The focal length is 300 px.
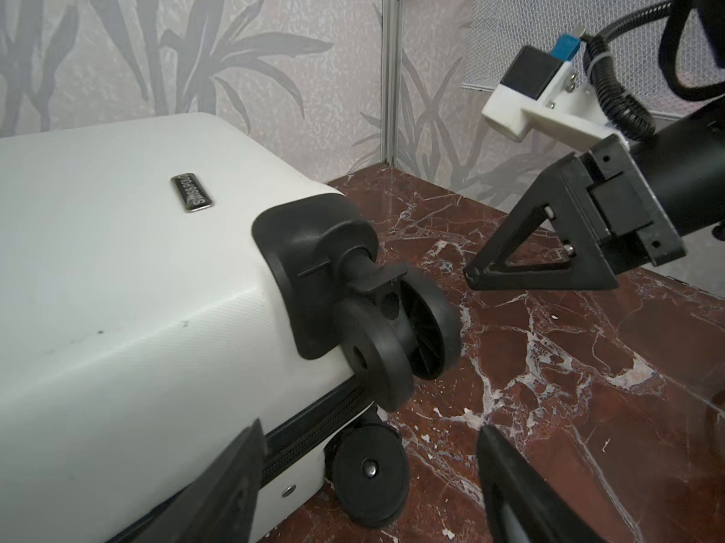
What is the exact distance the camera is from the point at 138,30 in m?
0.440

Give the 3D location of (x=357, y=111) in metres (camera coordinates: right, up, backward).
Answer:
(-0.011, 0.364, -0.743)

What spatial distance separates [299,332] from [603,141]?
0.587 feet

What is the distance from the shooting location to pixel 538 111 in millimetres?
190

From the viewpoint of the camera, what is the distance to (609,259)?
0.535ft

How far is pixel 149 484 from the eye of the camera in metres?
0.128

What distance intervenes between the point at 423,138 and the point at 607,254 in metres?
0.672

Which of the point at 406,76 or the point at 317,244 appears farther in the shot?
the point at 406,76

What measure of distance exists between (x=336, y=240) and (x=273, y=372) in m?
0.069

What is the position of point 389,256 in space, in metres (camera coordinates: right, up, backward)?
(0.044, 0.023, -0.497)

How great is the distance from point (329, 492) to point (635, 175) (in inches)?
11.45

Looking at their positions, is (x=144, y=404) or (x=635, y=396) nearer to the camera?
(x=144, y=404)

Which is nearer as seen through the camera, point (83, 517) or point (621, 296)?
point (83, 517)

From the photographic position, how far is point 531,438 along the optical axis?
11.16 inches

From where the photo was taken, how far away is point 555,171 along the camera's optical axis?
0.517ft

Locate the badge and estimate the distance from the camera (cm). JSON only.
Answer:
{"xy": [191, 191], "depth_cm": 19.0}

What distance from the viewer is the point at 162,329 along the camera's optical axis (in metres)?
0.115

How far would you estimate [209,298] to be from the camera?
12.4 cm
